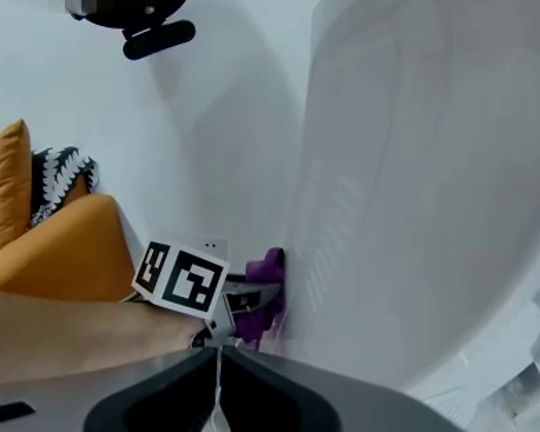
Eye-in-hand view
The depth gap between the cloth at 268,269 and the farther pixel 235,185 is 11 centimetres.
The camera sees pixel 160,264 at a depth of 17 centimetres.
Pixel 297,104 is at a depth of 35 centimetres.
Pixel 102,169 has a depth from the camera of 39 centimetres.
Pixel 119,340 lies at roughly 13 centimetres from the camera.
